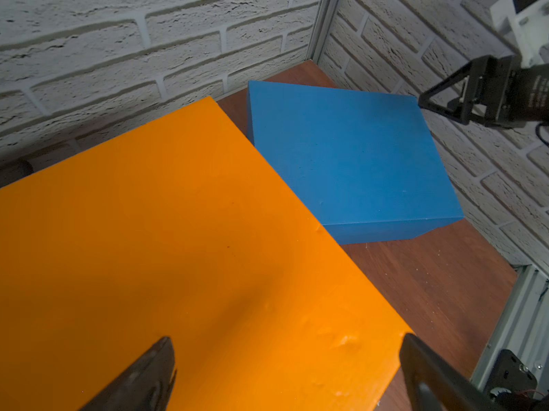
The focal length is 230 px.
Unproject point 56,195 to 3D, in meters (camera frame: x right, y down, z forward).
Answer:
(-0.144, -0.006, 0.164)

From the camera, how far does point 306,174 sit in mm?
335

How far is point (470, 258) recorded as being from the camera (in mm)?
475

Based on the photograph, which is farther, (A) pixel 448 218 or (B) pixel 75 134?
(B) pixel 75 134

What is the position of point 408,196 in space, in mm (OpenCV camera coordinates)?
(211, -12, 348)

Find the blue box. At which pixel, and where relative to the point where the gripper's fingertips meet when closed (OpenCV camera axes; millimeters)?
[350,160], offset (114, -118, 263)

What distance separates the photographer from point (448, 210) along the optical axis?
35.4cm

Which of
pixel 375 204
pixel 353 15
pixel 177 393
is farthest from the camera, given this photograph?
pixel 353 15

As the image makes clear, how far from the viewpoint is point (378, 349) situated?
14.7 centimetres

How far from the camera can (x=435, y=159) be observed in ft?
1.303

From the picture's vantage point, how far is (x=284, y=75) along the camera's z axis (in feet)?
1.957

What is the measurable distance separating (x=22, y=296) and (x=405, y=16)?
664 mm

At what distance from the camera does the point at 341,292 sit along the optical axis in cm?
15.9

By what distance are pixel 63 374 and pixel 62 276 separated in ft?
0.161

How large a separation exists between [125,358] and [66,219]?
0.092 meters

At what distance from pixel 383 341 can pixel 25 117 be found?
0.509 m

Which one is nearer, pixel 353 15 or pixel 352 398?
pixel 352 398

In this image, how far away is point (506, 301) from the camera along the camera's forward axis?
44.6cm
